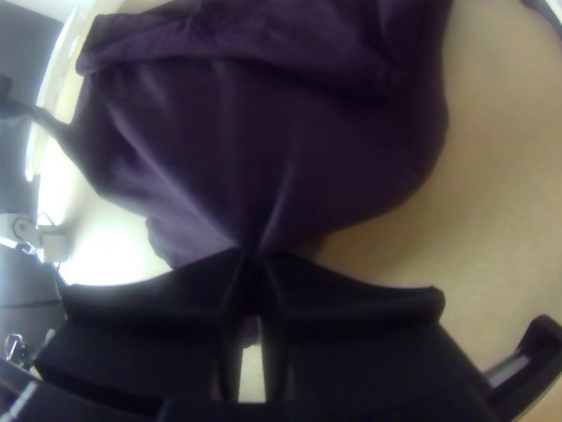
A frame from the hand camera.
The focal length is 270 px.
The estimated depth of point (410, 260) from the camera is 16.5 cm.
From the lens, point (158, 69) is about 23.7 cm away.
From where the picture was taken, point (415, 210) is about 16.4 cm away.
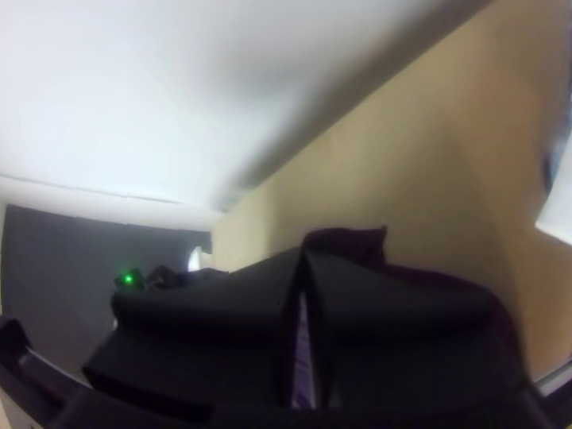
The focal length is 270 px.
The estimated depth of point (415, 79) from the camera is 25.7 cm.
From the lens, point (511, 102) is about 16.4 cm away.
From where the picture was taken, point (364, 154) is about 32.8 cm away.
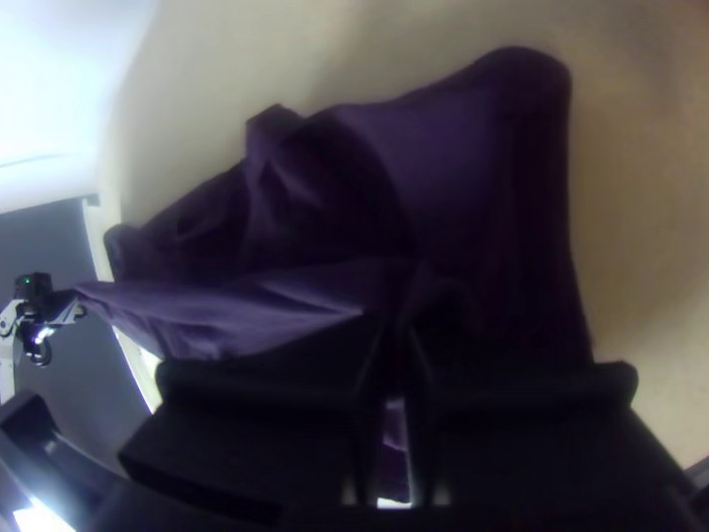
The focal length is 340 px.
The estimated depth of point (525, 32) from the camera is 8.5 cm.
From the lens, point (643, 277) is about 8.5 cm away.
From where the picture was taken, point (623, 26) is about 6.2 cm away.
